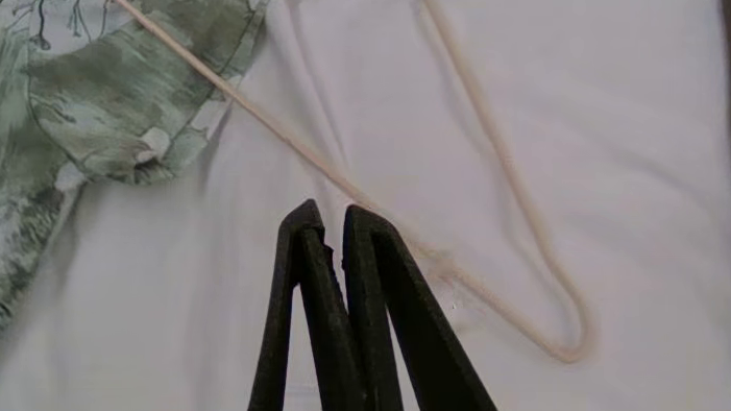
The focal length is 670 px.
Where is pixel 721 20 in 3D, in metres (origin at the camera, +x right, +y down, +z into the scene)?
(0.168, -0.088, 0.343)

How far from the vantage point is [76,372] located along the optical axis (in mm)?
291

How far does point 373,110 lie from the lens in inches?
12.81

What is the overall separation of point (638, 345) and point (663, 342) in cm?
1.1

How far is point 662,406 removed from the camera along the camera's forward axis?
0.916 feet

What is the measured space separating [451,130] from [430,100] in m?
0.018

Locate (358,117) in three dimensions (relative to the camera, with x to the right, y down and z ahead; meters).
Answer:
(-0.005, -0.042, 0.324)

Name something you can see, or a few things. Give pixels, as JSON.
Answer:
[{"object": "hanger", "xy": [454, 105]}]

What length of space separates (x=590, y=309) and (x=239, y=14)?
215mm

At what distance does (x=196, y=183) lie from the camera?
1.045 ft

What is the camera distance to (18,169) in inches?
12.43

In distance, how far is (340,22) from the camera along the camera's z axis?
1.117 ft

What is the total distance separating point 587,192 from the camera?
31.3cm

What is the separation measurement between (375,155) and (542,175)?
0.250 ft

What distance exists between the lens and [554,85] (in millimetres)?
329
